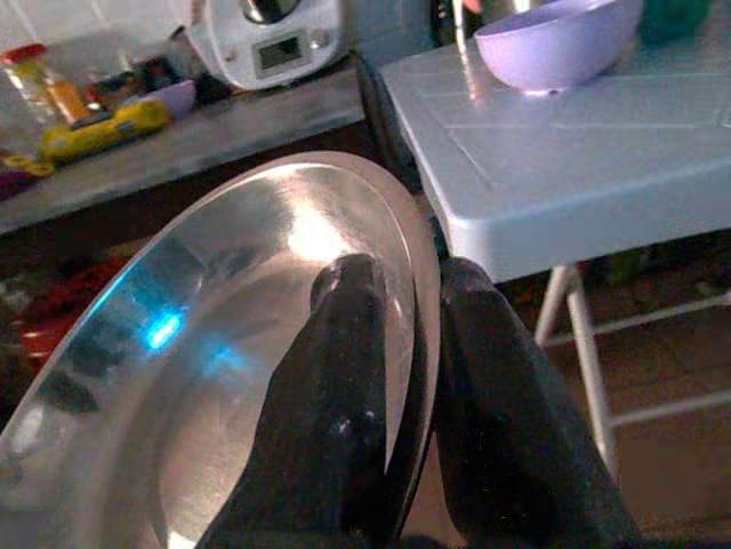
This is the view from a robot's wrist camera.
> Quick check: how far is the spot at pixel (x=244, y=209) from the spot at pixel (x=46, y=339), in inches?
Straight line: 38.0 in.
> Give me the range from the camera to the spot at pixel (x=321, y=326). I need it in inches.
Somewhere near 2.8 in.
> From this vantage point, how far off is the spot at pixel (x=31, y=24), in inches?
43.1 in.
> Identify whichever of the spot at pixel (x=46, y=339) and the spot at pixel (x=372, y=146) lies farther from the camera.
My answer is the spot at pixel (x=46, y=339).
